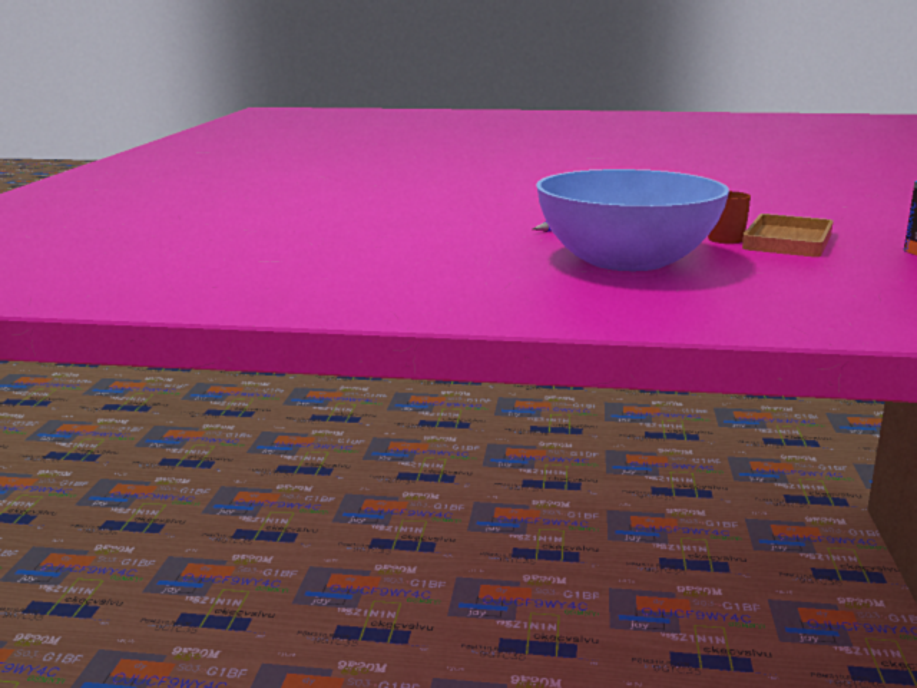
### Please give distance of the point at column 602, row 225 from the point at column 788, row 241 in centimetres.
17.2 cm

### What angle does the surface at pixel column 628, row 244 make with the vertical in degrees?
31°

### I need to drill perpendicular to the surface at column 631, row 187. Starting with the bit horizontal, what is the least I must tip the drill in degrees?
16°

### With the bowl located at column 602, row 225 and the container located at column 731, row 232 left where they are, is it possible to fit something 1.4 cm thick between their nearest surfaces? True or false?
true

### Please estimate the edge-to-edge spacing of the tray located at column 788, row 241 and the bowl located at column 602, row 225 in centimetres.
4.3 cm

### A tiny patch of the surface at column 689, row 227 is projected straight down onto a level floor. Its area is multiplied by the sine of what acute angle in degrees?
21°

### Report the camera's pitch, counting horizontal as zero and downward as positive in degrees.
20°

